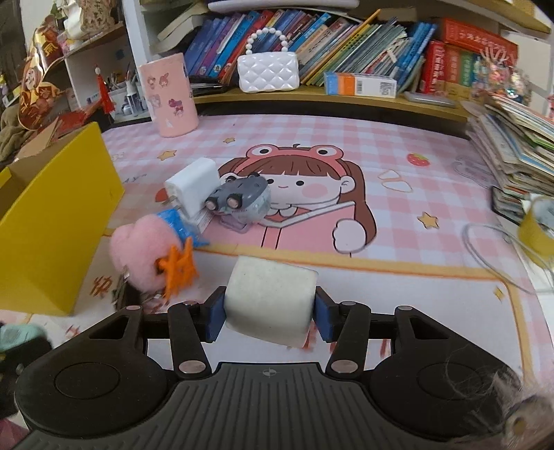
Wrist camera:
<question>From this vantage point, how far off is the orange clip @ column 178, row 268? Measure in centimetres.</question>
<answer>Roughly 19 centimetres from the viewpoint.</answer>
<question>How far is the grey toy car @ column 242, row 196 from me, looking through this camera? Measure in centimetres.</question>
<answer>Somewhere near 22 centimetres.</answer>
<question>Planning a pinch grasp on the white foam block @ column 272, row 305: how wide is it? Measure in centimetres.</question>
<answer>Approximately 4 centimetres.</answer>
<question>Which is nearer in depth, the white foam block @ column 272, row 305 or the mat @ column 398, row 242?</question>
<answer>The white foam block is closest.</answer>
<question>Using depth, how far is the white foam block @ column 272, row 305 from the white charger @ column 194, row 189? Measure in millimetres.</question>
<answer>Close to 166 millimetres.</answer>
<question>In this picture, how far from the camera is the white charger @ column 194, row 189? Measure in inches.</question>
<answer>It's roughly 10 inches from the lens.</answer>
